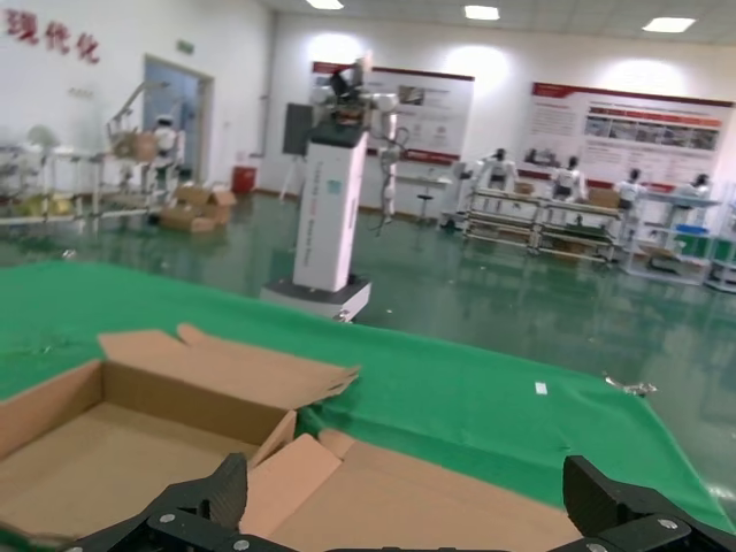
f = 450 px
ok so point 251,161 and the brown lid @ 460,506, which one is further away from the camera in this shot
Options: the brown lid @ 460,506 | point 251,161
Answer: point 251,161
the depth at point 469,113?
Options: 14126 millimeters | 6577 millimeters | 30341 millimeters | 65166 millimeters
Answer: 6577 millimeters
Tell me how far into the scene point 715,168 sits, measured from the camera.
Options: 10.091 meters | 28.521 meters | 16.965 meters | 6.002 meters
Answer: 6.002 meters
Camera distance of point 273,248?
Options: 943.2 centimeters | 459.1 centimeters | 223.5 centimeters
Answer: 459.1 centimeters
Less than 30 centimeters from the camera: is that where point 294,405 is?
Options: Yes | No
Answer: No
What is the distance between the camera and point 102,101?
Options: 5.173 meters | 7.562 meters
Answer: 5.173 meters
